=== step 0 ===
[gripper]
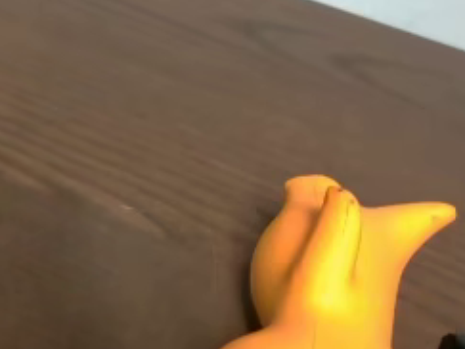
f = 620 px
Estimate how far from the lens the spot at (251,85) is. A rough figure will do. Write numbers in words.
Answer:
Forty-four centimetres.
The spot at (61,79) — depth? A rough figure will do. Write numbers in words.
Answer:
Thirty-eight centimetres.
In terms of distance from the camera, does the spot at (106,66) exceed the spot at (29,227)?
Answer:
Yep.
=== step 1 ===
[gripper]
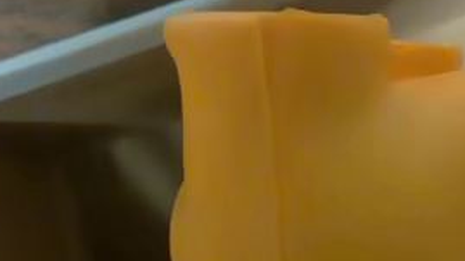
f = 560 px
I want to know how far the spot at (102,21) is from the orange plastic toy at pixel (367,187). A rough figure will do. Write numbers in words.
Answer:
Fifteen centimetres.
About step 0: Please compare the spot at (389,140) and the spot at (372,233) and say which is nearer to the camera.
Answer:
The spot at (372,233).
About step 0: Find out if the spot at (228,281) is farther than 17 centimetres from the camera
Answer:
Yep.
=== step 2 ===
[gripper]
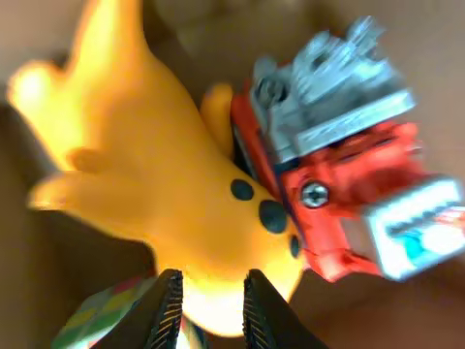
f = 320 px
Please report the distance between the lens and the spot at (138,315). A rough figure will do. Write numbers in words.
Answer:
Six centimetres.
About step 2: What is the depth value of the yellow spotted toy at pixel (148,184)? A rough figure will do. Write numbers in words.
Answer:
Eleven centimetres.
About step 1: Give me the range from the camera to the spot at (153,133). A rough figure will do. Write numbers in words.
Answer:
Twenty centimetres.
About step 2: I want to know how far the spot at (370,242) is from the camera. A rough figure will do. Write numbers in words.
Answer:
Eleven centimetres.
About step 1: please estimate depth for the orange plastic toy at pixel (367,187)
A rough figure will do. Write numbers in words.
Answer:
Seven centimetres.
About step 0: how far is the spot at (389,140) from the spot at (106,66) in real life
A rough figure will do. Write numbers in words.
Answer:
Twenty centimetres.
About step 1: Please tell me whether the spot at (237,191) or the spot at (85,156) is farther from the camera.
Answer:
The spot at (85,156).
